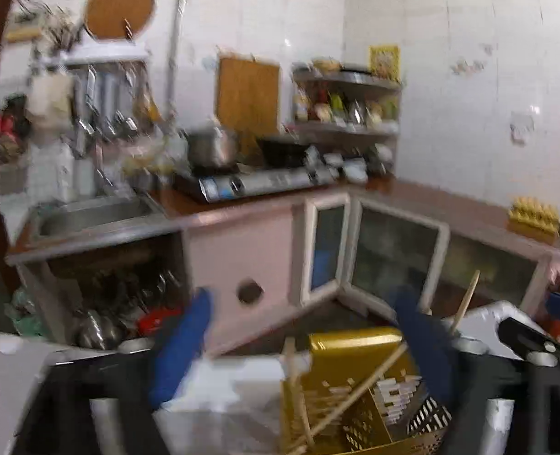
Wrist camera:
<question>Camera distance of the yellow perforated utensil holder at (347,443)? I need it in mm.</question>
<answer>About 236 mm</answer>
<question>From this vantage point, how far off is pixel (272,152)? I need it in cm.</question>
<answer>About 138.3 cm</answer>
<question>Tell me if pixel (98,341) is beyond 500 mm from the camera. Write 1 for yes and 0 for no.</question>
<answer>1</answer>
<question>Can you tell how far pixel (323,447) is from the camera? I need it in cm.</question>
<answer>About 24.0 cm</answer>
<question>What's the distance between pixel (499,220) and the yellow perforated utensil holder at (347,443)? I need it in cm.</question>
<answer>About 128.0 cm</answer>
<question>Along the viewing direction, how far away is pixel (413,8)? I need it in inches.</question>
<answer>About 53.6 in</answer>
